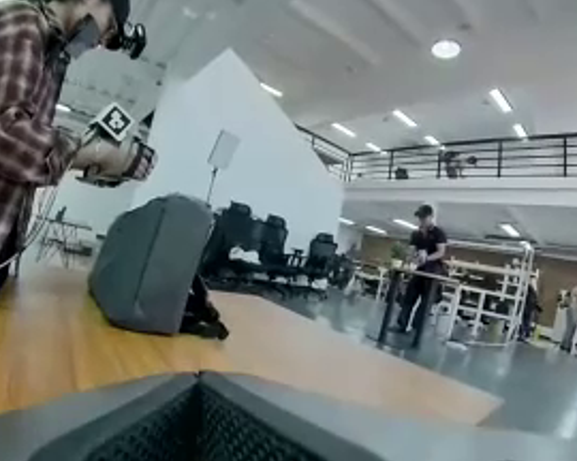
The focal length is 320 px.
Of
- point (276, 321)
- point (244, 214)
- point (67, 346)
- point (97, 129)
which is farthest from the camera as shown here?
point (244, 214)

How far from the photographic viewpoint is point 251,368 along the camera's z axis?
1.904 ft

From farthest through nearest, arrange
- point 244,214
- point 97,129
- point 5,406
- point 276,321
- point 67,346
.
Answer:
point 244,214
point 276,321
point 97,129
point 67,346
point 5,406

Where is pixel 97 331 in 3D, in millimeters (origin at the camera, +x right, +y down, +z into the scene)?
(-343, 196, 511)

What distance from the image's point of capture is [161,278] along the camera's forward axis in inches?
23.42

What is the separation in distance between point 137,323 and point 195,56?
10.526ft

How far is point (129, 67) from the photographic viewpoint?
352.9 centimetres

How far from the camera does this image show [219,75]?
3824 mm

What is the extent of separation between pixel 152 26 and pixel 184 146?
1397 millimetres

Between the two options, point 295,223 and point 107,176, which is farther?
point 295,223

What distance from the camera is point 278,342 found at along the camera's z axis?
795mm

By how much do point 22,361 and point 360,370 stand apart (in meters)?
0.681

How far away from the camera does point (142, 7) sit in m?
2.472

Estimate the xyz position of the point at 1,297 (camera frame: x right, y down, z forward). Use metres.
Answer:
(-0.581, 0.151, 0.489)

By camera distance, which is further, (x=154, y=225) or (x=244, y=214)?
(x=244, y=214)

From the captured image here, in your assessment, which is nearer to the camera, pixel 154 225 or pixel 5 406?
pixel 5 406

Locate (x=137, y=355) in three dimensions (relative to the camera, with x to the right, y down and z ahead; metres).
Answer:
(-0.241, 0.214, 0.478)

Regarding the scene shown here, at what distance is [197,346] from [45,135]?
51.4 centimetres

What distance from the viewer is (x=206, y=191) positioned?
384.4cm

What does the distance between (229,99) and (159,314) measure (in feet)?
12.848

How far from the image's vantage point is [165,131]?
133.18 inches

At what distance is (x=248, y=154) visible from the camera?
430.1 centimetres

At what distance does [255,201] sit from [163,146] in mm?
1530
